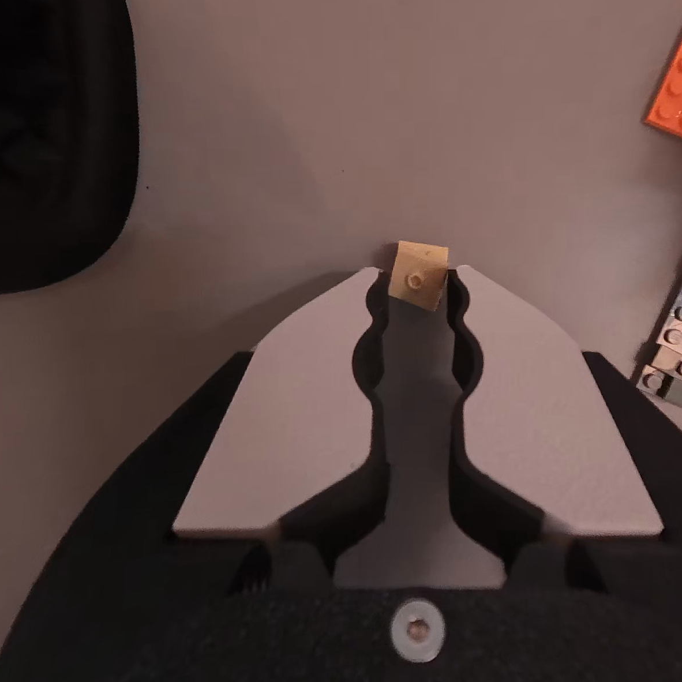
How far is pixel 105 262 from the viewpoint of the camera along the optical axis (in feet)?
0.574

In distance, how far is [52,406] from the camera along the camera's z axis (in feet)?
0.608

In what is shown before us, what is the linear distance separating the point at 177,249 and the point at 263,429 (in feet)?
0.351

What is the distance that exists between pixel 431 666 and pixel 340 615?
0.42 inches

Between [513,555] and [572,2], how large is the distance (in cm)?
16.2

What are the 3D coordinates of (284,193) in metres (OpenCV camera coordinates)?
(-0.017, -0.051, 0.159)

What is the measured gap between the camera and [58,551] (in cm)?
7.0

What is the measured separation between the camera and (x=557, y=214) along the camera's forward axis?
0.463ft

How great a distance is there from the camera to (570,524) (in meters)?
0.061

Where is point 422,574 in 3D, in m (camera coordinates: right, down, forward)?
(0.030, 0.080, 0.166)

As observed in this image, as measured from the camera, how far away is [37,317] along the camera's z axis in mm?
182

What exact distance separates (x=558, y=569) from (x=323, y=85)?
0.152 meters

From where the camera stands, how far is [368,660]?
50 millimetres

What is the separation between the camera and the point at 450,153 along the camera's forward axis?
14.6 centimetres
